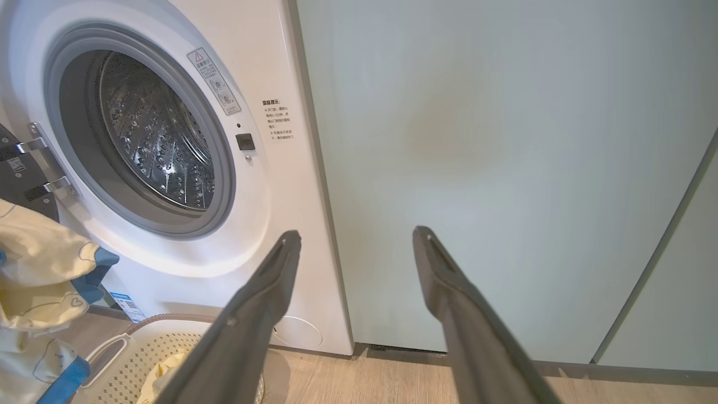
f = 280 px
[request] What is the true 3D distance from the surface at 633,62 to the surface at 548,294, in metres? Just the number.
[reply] 0.303
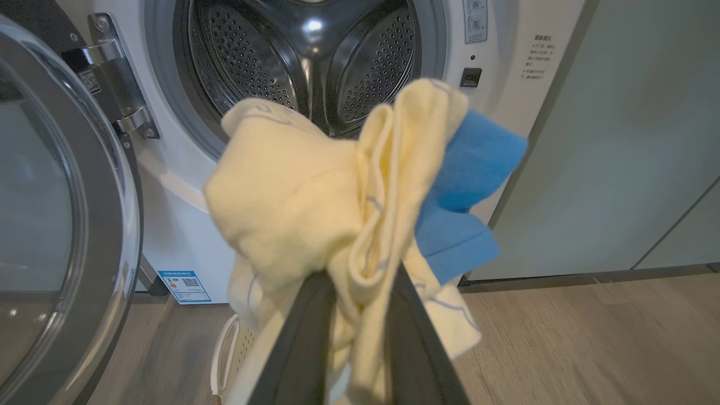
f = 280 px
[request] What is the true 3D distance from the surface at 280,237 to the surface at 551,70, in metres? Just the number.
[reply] 0.371
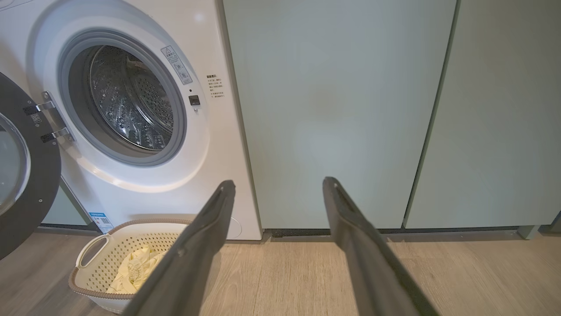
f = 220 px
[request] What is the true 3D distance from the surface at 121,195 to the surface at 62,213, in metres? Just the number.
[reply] 0.308
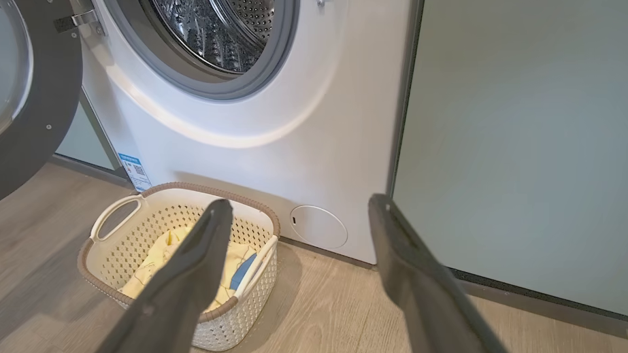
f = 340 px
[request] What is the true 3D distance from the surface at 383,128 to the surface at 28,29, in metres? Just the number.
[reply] 0.502
